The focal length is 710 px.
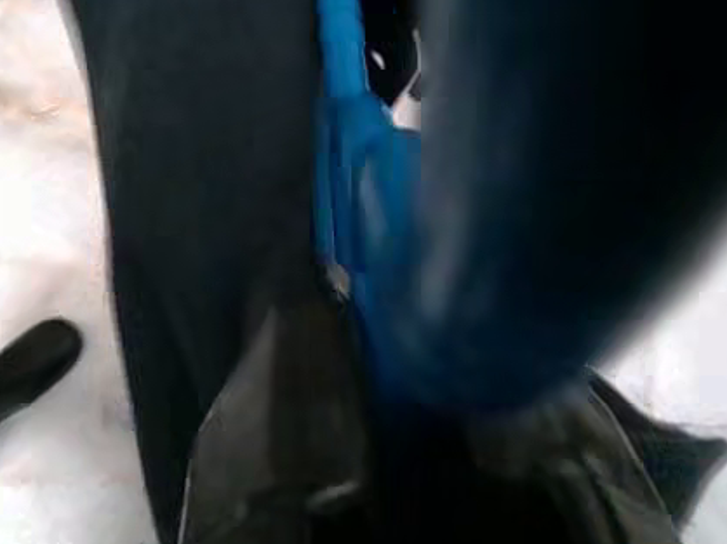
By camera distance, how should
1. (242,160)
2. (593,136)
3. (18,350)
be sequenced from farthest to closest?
(18,350), (242,160), (593,136)

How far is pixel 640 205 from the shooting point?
6.3 centimetres

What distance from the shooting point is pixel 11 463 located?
722mm

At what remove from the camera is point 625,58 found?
2.10 inches

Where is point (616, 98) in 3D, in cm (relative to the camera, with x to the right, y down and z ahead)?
(2.0, -1.4, 5.6)

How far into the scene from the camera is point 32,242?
780 millimetres

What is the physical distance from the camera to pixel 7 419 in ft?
2.41

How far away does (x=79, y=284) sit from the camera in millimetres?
769

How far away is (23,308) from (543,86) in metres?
0.80

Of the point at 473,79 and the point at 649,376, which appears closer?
the point at 473,79

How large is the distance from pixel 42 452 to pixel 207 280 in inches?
28.11

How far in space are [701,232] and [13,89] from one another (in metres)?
0.93

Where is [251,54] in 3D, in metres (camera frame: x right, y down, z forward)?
(-0.020, -0.040, 0.125)

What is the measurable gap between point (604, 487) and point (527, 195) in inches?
1.16

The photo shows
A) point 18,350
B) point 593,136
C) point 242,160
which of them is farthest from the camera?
point 18,350

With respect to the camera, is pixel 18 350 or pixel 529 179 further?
pixel 18 350

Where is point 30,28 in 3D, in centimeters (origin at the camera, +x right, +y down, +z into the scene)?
(-42.9, -31.4, 86.4)

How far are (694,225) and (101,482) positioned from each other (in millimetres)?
756

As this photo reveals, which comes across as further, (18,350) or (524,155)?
(18,350)

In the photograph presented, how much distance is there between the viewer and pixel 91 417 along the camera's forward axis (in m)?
0.74

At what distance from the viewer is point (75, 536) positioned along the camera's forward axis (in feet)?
2.30

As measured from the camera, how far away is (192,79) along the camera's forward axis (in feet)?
0.42
